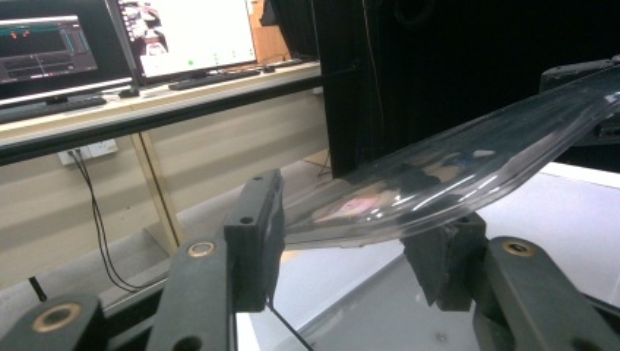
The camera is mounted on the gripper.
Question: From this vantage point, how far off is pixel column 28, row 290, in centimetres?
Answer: roughly 136.7 centimetres

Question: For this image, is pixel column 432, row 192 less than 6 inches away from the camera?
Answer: yes

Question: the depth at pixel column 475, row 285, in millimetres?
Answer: roughly 72 millimetres

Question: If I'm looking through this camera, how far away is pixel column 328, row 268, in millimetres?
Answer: roughly 316 millimetres

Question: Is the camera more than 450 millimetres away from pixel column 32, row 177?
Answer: yes

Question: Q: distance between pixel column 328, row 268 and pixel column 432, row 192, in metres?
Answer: roughly 0.253 metres

